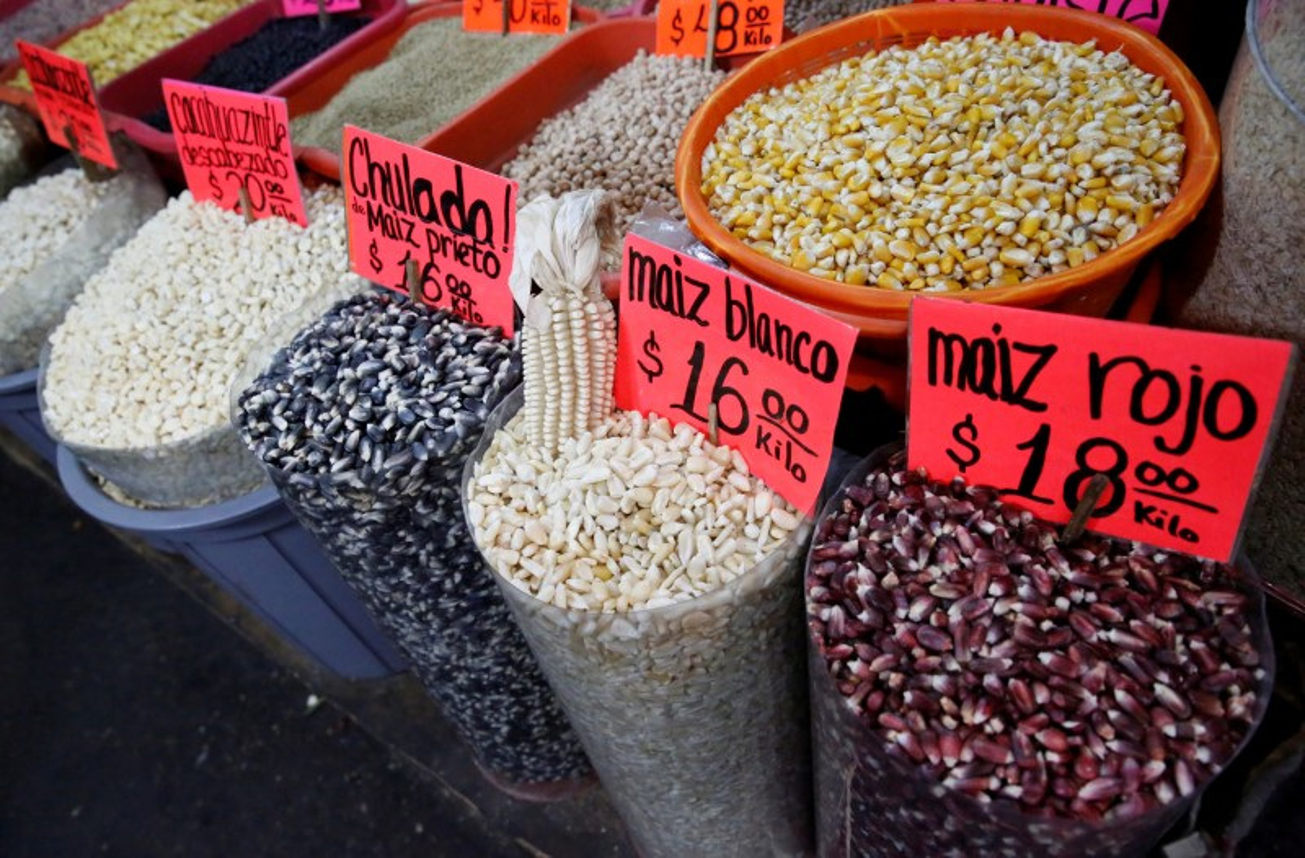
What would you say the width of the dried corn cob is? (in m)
0.060 m
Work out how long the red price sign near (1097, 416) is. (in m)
0.204 m
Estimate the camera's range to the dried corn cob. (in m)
0.845 m
